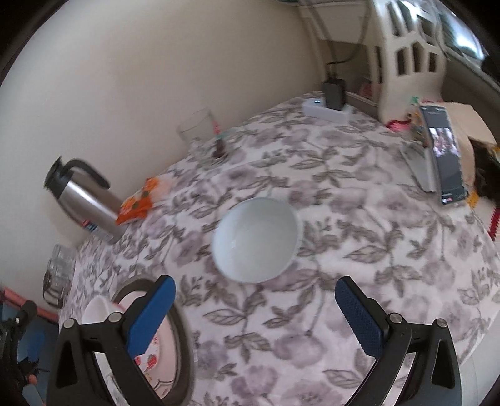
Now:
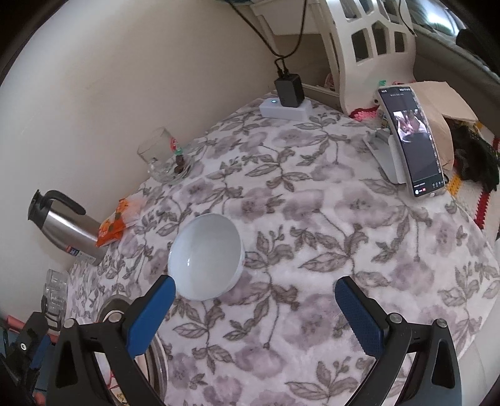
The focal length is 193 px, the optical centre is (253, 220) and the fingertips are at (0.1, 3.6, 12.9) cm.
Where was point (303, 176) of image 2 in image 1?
[347, 174]
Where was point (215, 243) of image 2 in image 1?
[265, 227]
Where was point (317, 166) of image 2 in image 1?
[359, 167]
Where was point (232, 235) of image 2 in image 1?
[286, 220]
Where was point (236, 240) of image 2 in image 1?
[291, 225]
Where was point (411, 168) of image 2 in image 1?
[442, 179]
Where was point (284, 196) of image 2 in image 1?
[331, 191]
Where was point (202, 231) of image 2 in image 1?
[252, 214]
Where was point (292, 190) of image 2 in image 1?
[337, 185]
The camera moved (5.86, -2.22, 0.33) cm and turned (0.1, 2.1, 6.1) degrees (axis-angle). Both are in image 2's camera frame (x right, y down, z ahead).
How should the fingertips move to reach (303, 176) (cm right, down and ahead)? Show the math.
Match in image 1: (347, 174)
Lens distortion: too large to triangulate
Estimated depth: about 28.9 cm
Right of the camera: about 7.8 cm
Down from the camera: about -6.9 cm
From the fingertips = (right, down, depth) - fingertips = (7.8, -6.9, 28.9) - (0.1, 3.6, 12.9) = (7.7, -10.5, 16.0) cm
Between the fingers? no
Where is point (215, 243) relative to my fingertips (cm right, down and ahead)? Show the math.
Match in image 1: (265, 227)
Lens distortion: small
Corrected for the turn = (265, 227) rotated by (-0.1, -2.1, -6.1) degrees = (259, 226)
Disparity in x = 259 - 215 = 44 px
Pixels from centre = 259 - 253 = 6 px
Depth = (focal length * move right - pixels from centre * move ahead) / disparity = (193 * 5.86 - 6 * 0.33) / 44 = (1130.98 - 1.98) / 44 = 1129 / 44 = 25.7 cm
Right of the camera: about -5.2 cm
Down from the camera: about 3.2 cm
From the fingertips = (right, down, depth) - fingertips = (-5.2, 3.2, 25.7) - (0.1, 3.6, 12.9) = (-5.3, -0.4, 12.8) cm
Between the fingers? no
